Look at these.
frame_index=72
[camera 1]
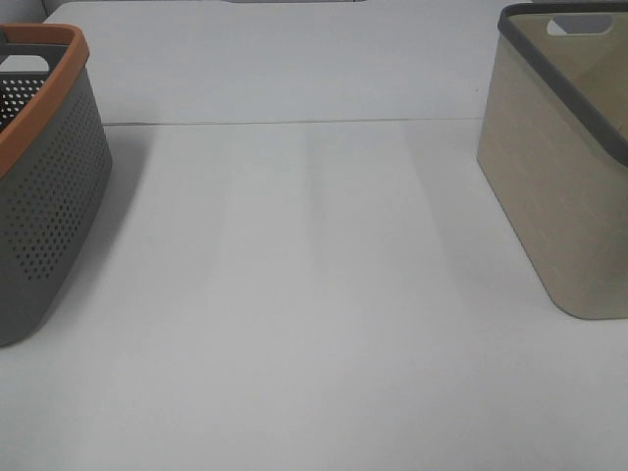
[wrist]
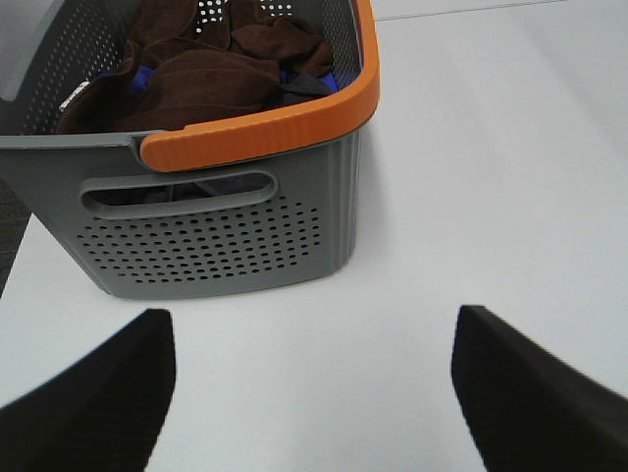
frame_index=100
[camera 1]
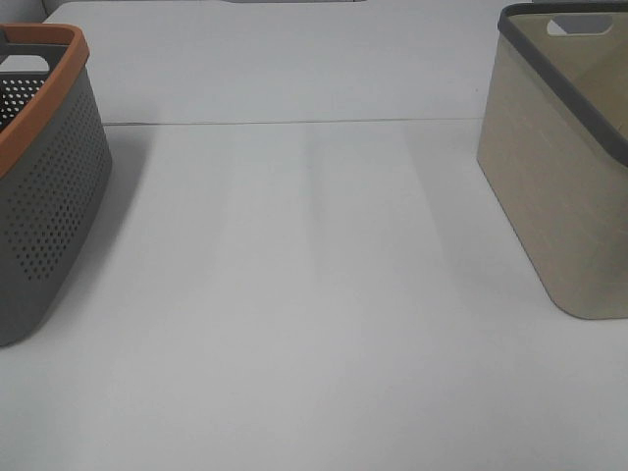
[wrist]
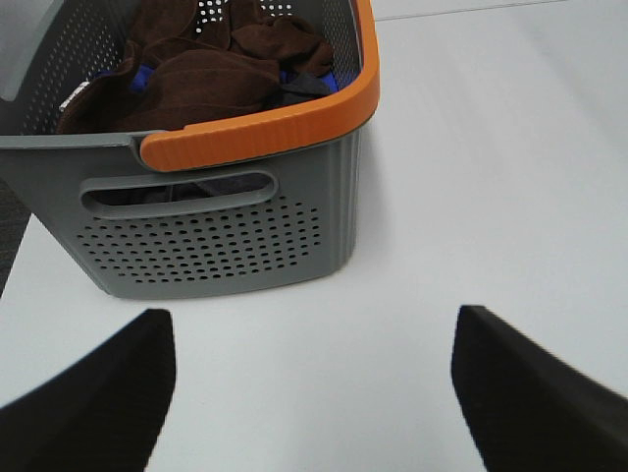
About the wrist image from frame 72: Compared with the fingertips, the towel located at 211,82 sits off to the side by 8 cm to the left.
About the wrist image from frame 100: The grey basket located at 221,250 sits 25 cm from the gripper's fingertips.
